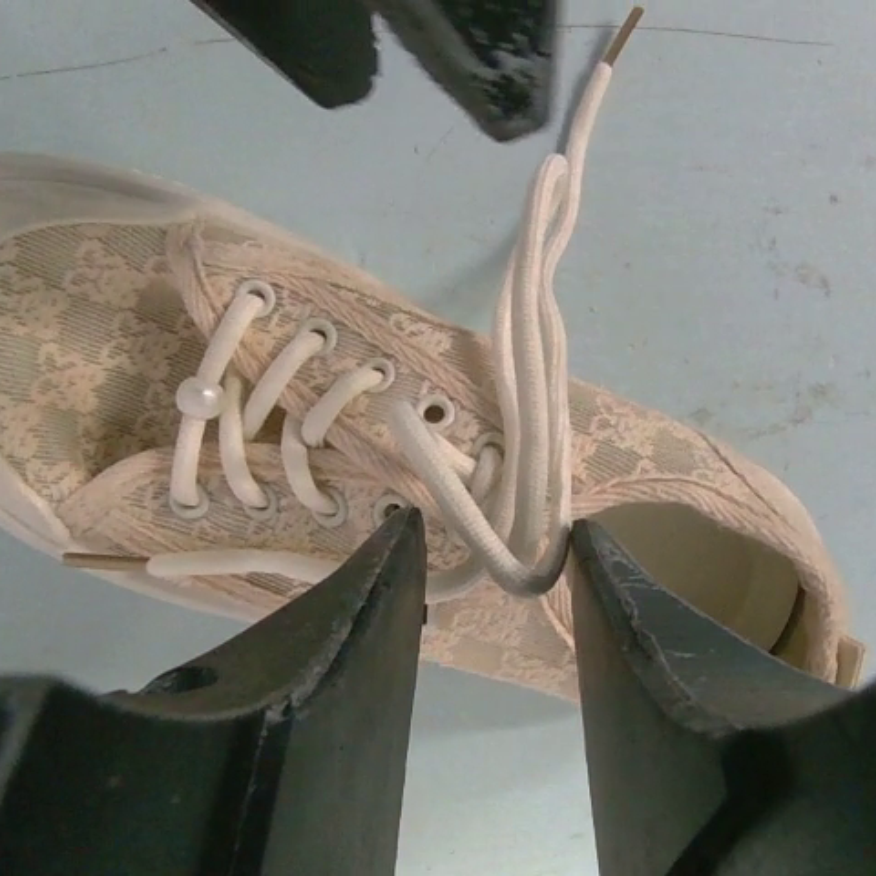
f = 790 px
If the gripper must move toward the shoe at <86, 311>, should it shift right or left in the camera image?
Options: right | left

left

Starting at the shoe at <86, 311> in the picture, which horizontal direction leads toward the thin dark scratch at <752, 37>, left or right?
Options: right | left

right

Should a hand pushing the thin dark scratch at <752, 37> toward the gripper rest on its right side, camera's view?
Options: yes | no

yes

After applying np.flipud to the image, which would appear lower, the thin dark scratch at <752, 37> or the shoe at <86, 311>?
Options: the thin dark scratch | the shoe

the thin dark scratch

